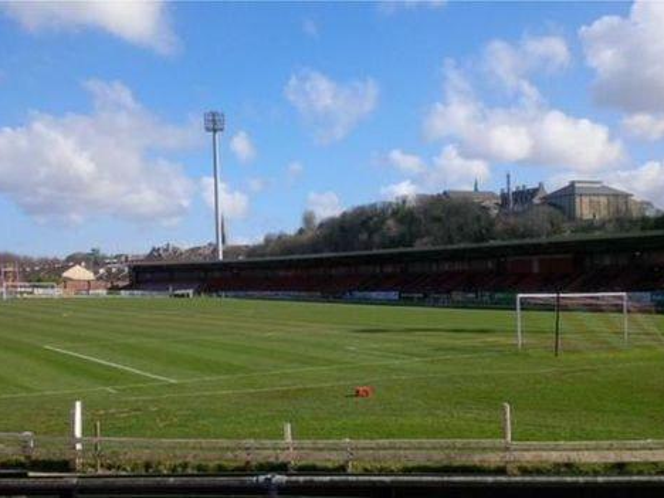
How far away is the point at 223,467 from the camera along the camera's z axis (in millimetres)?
17213

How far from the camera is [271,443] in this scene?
16.3 metres

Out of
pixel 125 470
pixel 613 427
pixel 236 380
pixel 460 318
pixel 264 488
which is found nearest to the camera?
pixel 264 488

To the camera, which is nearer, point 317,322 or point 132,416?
point 132,416

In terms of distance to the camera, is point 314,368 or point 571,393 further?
point 314,368

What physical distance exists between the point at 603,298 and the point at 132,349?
2099 cm

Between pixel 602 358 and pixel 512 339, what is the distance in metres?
8.69

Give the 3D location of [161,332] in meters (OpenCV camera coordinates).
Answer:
(-9.34, 4.57, 52.24)

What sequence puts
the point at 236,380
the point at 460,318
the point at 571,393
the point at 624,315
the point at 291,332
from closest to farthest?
the point at 571,393
the point at 236,380
the point at 624,315
the point at 291,332
the point at 460,318

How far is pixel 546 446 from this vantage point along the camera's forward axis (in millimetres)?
15489

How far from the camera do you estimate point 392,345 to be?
4195 centimetres

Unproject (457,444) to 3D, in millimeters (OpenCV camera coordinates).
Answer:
(2027, 3164, 15602)

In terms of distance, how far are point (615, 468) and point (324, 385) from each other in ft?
48.1

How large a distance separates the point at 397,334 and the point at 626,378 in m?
20.2

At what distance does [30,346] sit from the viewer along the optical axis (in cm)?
4396

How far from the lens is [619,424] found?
817 inches

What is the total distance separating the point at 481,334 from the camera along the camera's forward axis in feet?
155

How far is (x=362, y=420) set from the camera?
22.0 m

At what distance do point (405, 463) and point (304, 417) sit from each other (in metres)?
7.13

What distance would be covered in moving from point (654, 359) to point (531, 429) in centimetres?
1509

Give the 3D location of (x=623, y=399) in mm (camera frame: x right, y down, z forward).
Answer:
(7384, 3812, 24600)

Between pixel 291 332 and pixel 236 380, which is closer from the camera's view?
pixel 236 380

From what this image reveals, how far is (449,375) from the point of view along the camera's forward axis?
30944 millimetres
